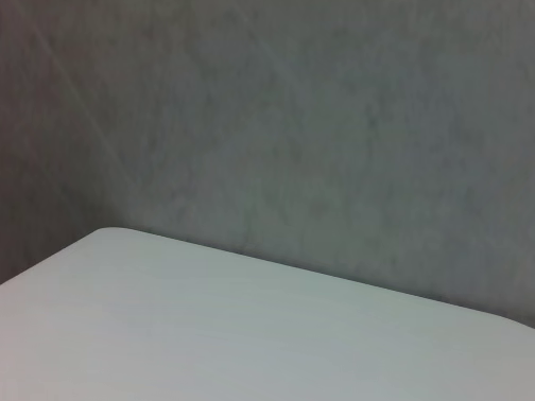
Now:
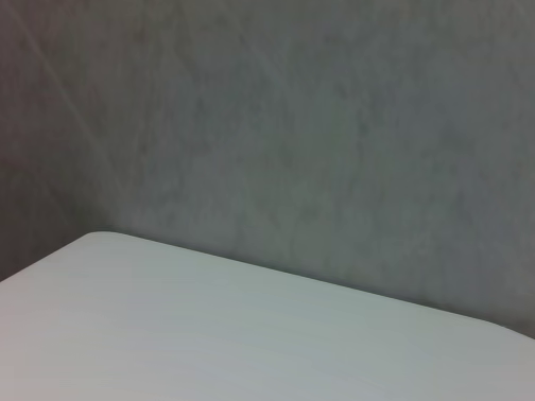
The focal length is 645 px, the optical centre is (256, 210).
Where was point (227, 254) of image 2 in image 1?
[236, 249]
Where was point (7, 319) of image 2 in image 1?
[22, 316]
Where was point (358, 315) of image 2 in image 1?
[367, 310]
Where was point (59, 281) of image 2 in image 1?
[72, 277]
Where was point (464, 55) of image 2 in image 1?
[473, 50]
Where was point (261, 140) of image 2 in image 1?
[270, 136]
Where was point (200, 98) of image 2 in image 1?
[208, 94]
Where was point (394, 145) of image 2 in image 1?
[403, 140]
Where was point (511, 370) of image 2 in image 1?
[520, 364]
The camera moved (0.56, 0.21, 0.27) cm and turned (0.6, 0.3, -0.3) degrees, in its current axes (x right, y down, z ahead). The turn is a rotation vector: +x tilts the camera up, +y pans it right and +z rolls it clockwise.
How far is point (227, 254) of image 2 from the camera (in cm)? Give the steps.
Same point in image 1: (236, 249)
Lens distortion: small
Corrected for the turn = (236, 249) rotated by (-0.6, -0.3, 0.3) degrees = (232, 256)
Disparity in x = 232 - 227 = 5 px, too small to triangulate
Estimated depth ≈ 62.3 cm
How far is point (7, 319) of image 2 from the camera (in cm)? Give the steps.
Same point in image 1: (22, 316)
Lens distortion: small
Corrected for the turn = (22, 316) rotated by (-0.6, -0.3, 0.3) degrees = (17, 322)
Disparity in x = 17 - 7 = 10 px
Pixels from centre = 17 - 256 = -239 px
Depth = (focal length * move right - pixels from centre * move ahead) / disparity = (645 * 0.56 - (-239) * 0.27) / 10 = (361.2 - (-64.53)) / 10 = 425.73 / 10 = 42.6 cm
